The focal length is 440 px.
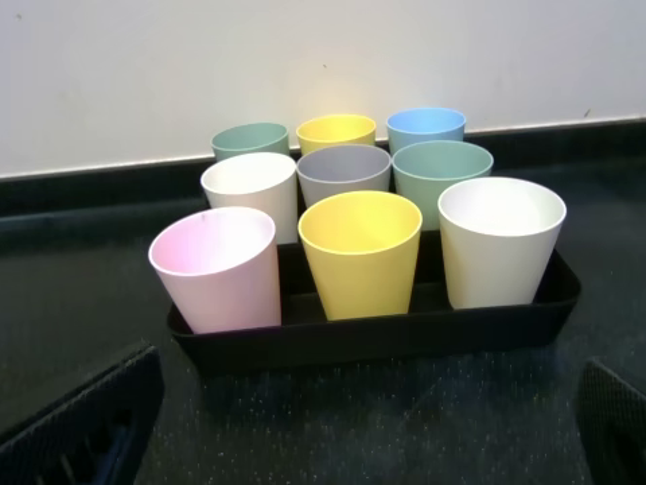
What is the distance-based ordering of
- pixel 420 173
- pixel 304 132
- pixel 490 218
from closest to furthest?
1. pixel 490 218
2. pixel 420 173
3. pixel 304 132

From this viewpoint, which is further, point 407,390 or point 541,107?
point 541,107

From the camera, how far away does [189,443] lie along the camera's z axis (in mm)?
259

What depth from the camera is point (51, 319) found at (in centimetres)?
37.3

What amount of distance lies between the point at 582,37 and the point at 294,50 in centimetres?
30.0

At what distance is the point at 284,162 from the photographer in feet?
1.259

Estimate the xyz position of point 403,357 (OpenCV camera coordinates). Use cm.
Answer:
(5.5, 7.7, 29.1)

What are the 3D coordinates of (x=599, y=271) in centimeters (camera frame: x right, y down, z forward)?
(22.5, 2.3, 34.0)

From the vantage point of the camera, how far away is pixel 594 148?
482 mm

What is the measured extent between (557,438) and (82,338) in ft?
1.112

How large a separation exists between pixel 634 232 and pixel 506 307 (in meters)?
0.209

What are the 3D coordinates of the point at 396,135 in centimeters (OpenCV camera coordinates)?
(7.0, -10.1, 40.9)

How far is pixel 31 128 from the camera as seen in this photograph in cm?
52.0

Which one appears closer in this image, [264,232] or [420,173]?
[264,232]

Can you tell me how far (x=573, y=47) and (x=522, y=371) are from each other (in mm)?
357

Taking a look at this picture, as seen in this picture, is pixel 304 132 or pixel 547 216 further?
pixel 304 132

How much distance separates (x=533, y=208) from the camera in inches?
11.65

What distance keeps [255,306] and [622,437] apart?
0.745 ft

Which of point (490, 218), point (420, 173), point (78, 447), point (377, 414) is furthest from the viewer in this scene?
point (420, 173)

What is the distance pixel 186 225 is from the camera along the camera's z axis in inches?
11.87

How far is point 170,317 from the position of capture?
29.3 cm

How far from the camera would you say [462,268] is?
0.932 ft

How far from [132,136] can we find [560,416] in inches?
20.06
